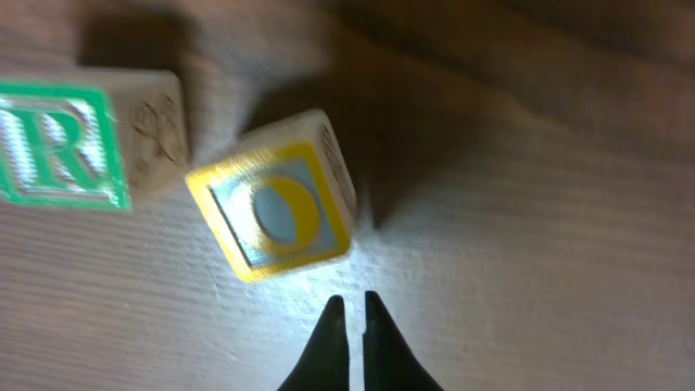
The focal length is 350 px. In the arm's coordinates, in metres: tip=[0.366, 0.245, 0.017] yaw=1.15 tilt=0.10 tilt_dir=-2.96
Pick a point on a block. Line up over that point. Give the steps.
Block: at (274, 194)
Going straight down, the gripper lands at: (348, 272)
Offset right in the picture ~ -0.014 m
Offset up in the picture ~ 0.040 m
Picture right, in the arm's axes = (cos(yaw), sin(yaw)) = (cos(1.15), sin(1.15)) = (0.408, 0.913)
Picture up, in the arm's axes = (-sin(yaw), cos(yaw)) = (-0.913, 0.408)
Move = offset right * picture right + offset up * picture up = -0.014 * (0.408, 0.913) + 0.040 * (-0.913, 0.408) = (-0.042, 0.004) m
Target = tip + move = (0.366, 0.245) + (-0.042, 0.004) = (0.324, 0.249) m
Length of the move = sqrt((-0.042)**2 + 0.004**2) = 0.042 m
Lined up before the move (within 0.02 m)? 0.042 >= 0.02, so no
